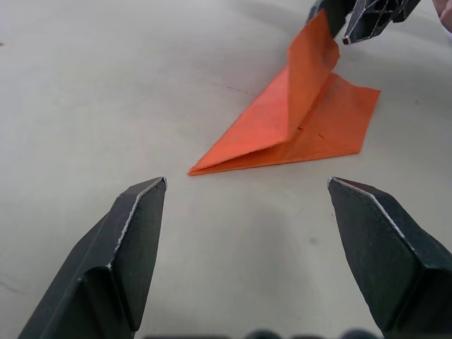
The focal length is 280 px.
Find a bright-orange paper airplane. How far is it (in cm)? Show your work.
Location: (311, 116)
Endpoints: (259, 95), (335, 156)
Size in the image = √((335 - 259)² + (156 - 95)²) = 97 px
Physical size ≈ 6.0 cm
Distance = focal length × physical size / size in the image = 280 × 6.0 / 97 = 17.3 cm
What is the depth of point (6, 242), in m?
0.11
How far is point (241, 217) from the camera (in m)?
0.13
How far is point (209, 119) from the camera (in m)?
0.17
